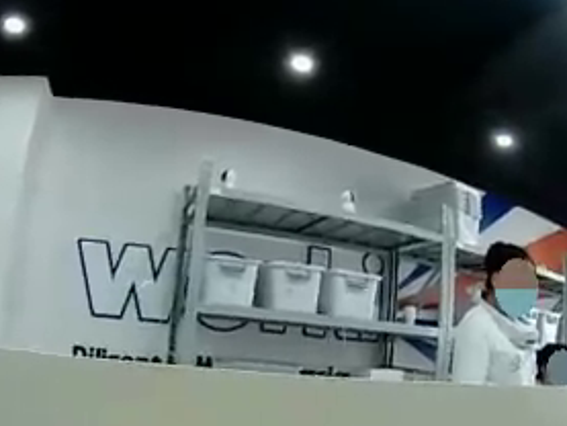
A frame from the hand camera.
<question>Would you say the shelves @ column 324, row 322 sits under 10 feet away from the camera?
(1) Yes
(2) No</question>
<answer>(1)</answer>
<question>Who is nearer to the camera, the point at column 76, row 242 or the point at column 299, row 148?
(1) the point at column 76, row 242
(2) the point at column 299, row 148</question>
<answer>(1)</answer>
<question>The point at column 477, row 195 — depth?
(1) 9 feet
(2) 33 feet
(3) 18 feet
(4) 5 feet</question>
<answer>(1)</answer>
